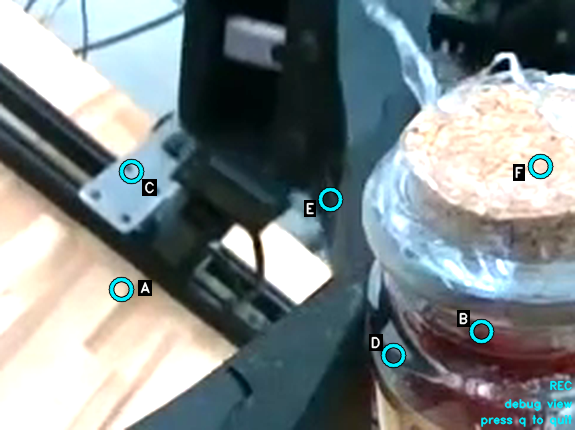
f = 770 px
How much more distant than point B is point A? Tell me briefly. Around 0.571 m, I think.
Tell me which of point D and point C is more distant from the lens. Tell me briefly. I'd go with point C.
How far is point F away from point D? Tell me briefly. About 0.028 m apart.
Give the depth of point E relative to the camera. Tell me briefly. It's roughly 0.166 m from the lens.
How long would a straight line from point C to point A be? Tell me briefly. approx 0.115 m
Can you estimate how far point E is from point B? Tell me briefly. Looks like 0.090 m.
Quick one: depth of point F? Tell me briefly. 0.077 m or so.
